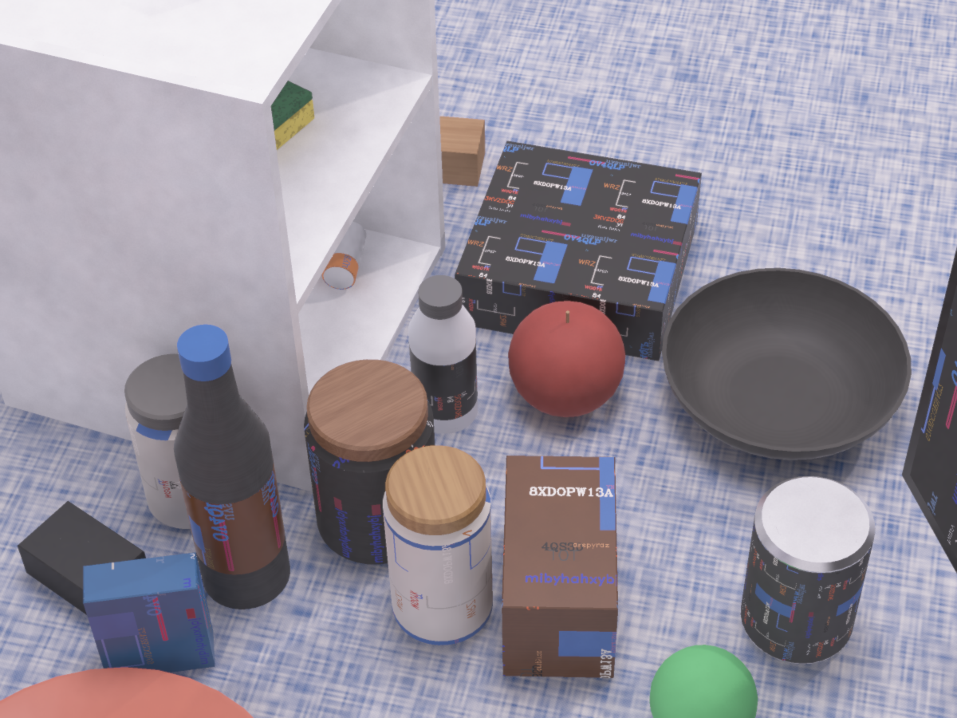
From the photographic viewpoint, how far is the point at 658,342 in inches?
53.96

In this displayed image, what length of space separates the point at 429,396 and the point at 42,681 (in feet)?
1.081

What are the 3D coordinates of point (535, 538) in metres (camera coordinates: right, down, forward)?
(0.036, 0.114, 1.181)

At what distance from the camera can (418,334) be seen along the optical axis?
50.44 inches

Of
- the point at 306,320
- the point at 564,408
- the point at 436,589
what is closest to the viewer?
the point at 436,589

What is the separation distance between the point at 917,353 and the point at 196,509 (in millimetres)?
558

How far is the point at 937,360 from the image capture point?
3.392 feet

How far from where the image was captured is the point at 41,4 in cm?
111.1

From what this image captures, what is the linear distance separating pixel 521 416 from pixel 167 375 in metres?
0.272

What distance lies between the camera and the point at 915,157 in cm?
153.2

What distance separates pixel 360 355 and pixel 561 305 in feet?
0.531

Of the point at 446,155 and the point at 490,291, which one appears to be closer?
the point at 490,291

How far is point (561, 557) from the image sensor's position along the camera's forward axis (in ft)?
3.842

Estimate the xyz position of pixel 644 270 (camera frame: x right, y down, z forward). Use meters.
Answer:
(0.123, -0.065, 1.373)

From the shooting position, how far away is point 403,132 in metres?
1.300

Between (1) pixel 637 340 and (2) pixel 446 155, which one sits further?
(2) pixel 446 155

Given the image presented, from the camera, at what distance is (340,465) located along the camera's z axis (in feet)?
3.897
